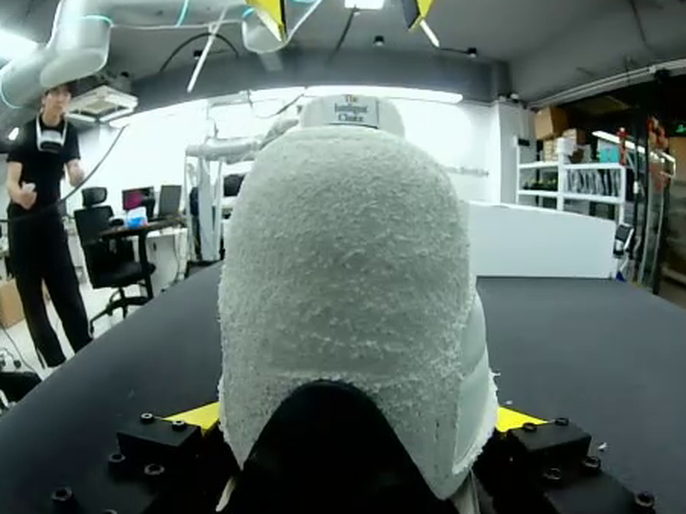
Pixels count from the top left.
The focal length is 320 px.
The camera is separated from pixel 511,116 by 4.313m.
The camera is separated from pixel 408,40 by 3.825m.
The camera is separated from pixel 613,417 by 0.114m.
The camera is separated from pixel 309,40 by 3.911m.
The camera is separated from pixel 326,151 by 0.073m.
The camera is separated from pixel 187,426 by 0.073m.
